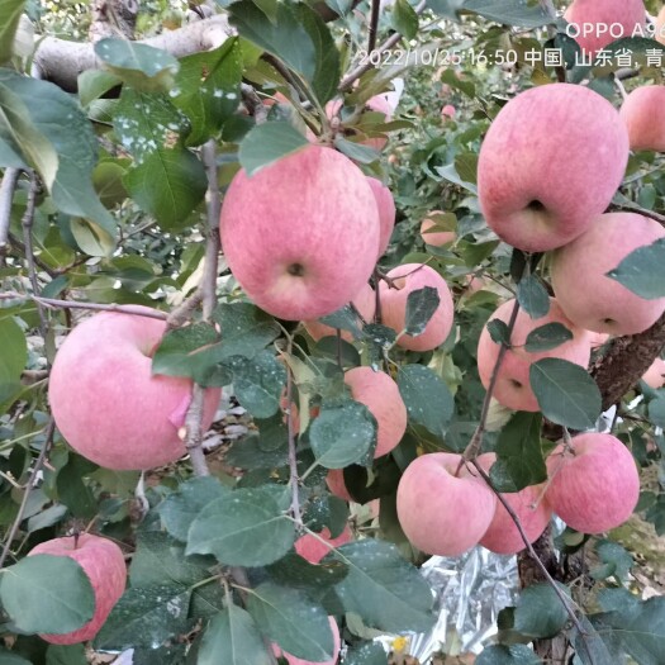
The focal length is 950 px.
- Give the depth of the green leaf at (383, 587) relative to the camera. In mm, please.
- roughly 467 mm
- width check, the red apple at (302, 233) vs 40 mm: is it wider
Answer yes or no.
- yes
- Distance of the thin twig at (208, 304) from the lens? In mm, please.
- roughly 488 mm
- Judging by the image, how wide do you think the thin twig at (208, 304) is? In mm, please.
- roughly 7 mm
